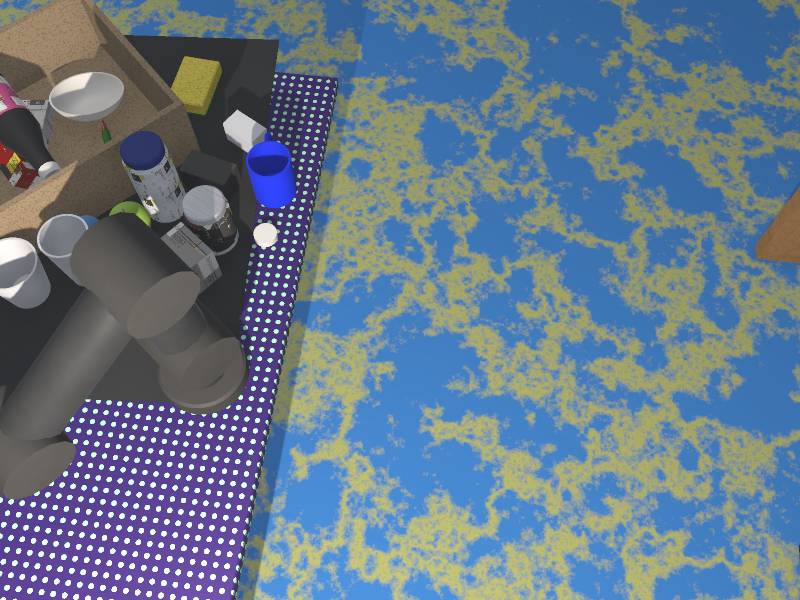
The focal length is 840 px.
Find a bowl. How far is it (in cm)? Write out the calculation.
Position in the image: (87, 96)
Opposite edges: (49, 97), (122, 97)
Apparent size = 122 − 49 = 73 px
Physical size ≈ 11.1 cm
Depth = focal length × physical size ÷ apparent size = 840 × 11.1 ÷ 73 = 127.7 cm
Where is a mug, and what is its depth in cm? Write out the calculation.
Position in the image: (270, 164)
Opposite edges: (263, 142), (281, 206)
Apparent size = √((281 − 263)² + (206 − 142)²) = 66 px
Physical size ≈ 9.8 cm
Depth = focal length × physical size ÷ apparent size = 840 × 9.8 ÷ 66 = 124.7 cm
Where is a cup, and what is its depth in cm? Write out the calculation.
Position in the image: (17, 270)
Opposite edges: (25, 240), (25, 308)
Apparent size = 308 − 240 = 68 px
Physical size ≈ 9.7 cm
Depth = focal length × physical size ÷ apparent size = 840 × 9.7 ÷ 68 = 119.8 cm
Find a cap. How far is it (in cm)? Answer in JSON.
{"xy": [265, 235], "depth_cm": 125.2}
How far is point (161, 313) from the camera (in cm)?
87.3
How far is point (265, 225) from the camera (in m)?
1.260
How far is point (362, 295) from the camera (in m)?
1.970
